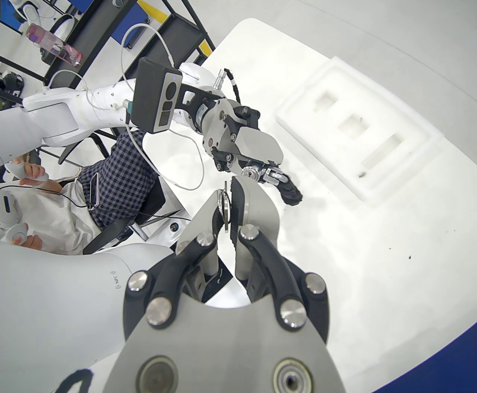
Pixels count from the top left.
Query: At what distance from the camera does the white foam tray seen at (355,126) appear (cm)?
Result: 40.4 cm
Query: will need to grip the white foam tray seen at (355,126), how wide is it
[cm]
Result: 21.5 cm
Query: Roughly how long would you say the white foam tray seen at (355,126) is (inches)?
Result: 12.4 in
